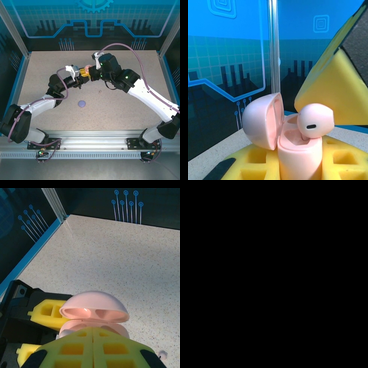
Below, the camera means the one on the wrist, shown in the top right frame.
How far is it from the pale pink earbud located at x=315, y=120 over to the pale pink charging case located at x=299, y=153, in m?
roughly 0.015 metres
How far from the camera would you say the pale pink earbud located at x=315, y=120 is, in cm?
roughly 6.3 centimetres
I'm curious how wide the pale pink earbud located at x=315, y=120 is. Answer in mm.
roughly 16 millimetres
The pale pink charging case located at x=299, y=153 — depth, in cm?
roughly 5.6 centimetres
